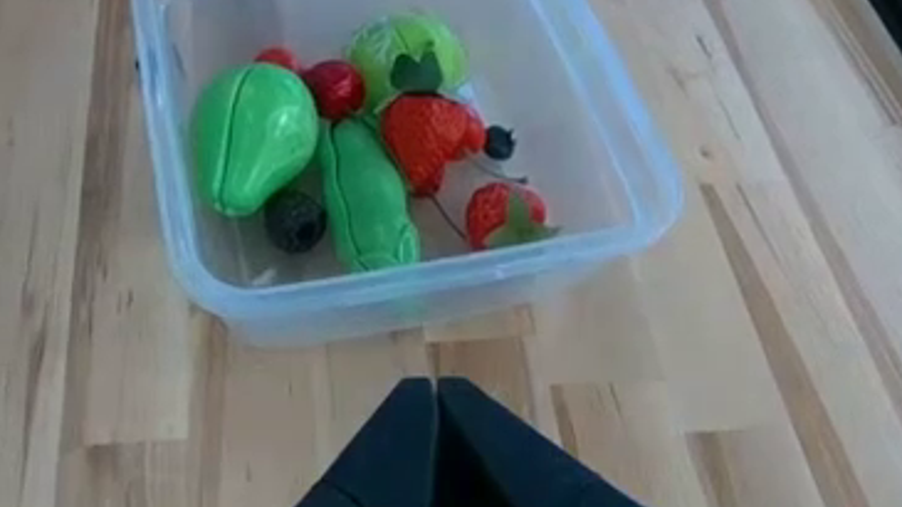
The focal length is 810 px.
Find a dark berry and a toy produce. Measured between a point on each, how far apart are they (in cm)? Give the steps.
Dark berry: pixel (292, 213), depth ≈ 31.5 cm
Toy produce: pixel (255, 122), depth ≈ 30.2 cm
Difference in the image plane ≈ 3.6 cm
Depth difference = 31.5 - 30.2 = 1.3 cm
Straight-line distance = √(difference in the image plane² + depth difference²) = √(3.6² + 1.3²) = 3.8 cm
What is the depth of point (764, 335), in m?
0.324
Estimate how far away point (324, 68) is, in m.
0.332
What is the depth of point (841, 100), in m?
0.399
